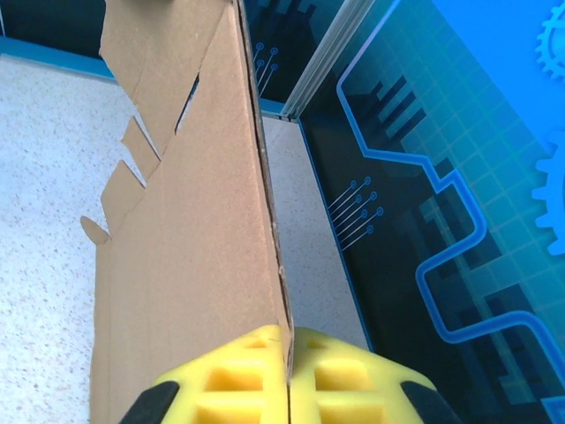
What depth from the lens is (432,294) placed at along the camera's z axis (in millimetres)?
561

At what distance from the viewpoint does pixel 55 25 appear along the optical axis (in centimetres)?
66.3

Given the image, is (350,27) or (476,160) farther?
(350,27)

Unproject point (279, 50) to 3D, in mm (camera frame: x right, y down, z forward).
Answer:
(-10, -391, 816)

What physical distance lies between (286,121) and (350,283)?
45.0 centimetres

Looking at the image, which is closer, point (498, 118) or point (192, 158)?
point (192, 158)

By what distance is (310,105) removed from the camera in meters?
0.914

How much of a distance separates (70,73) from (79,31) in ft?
0.296

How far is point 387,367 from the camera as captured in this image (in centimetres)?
6.8

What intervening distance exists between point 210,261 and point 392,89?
2.016ft

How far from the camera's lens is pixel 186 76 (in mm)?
205

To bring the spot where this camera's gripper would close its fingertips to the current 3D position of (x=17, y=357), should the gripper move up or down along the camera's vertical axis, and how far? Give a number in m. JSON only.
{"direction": "down", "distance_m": 0.135}

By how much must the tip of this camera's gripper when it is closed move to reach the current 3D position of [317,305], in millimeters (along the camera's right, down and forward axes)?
(61, 132, 549)

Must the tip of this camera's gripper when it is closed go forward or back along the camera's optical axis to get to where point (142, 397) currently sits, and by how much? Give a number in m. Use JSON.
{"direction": "back", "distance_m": 0.034}

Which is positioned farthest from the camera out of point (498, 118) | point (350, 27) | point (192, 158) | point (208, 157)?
point (350, 27)

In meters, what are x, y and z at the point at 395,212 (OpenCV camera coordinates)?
(0.207, -0.006, 0.638)

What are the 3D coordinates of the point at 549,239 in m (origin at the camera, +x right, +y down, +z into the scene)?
(0.330, 0.030, 0.424)

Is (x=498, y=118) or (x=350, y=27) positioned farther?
(x=350, y=27)

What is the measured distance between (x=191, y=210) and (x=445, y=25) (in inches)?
23.10

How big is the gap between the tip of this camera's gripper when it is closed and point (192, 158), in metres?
0.140

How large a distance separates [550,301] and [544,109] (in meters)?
0.243

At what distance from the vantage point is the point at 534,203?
44.1 centimetres

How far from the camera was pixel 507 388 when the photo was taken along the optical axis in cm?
45.3

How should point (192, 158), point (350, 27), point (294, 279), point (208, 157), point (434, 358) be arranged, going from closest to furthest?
point (208, 157), point (192, 158), point (434, 358), point (294, 279), point (350, 27)

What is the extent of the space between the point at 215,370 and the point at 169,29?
201mm

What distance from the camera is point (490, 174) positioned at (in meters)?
0.493

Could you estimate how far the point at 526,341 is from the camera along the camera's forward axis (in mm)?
438
